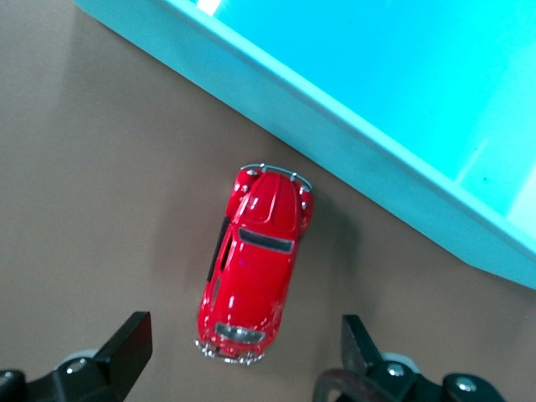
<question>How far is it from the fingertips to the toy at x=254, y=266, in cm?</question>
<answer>3.5 centimetres.</answer>
